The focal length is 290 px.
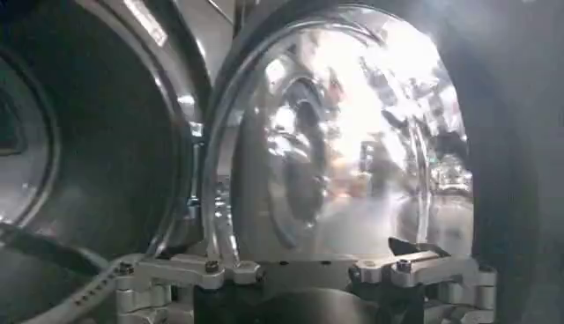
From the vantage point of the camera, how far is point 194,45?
1.592 feet
